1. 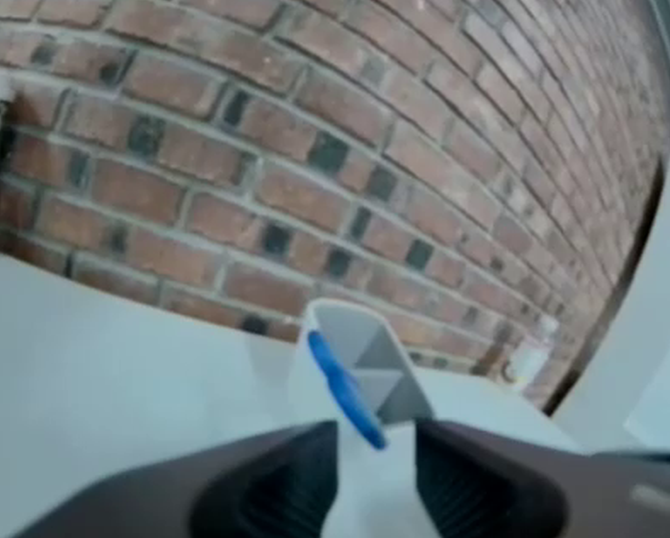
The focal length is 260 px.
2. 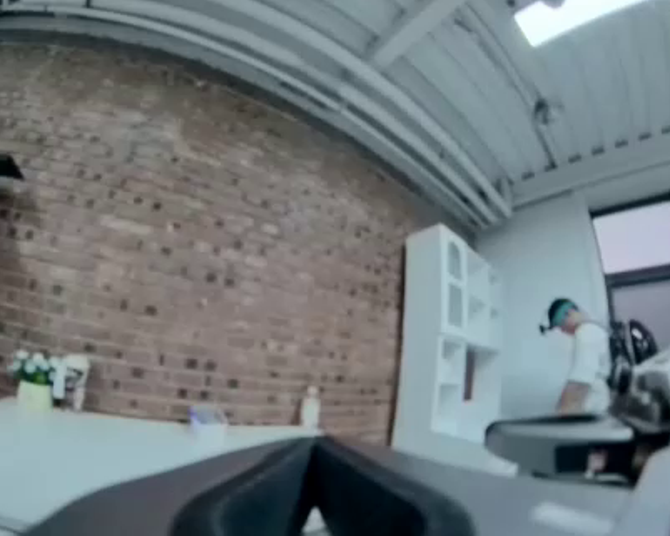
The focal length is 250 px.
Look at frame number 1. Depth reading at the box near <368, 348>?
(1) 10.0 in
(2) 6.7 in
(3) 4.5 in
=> (1)
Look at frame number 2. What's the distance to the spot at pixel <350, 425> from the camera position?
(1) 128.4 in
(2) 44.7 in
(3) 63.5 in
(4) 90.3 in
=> (2)
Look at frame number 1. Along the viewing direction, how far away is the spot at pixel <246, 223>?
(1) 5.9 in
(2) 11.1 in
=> (2)
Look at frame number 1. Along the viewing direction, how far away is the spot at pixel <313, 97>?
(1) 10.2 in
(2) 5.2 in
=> (1)
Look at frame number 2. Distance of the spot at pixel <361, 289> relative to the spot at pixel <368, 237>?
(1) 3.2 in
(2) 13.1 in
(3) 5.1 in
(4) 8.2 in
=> (2)
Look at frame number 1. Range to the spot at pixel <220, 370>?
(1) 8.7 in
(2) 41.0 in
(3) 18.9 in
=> (1)
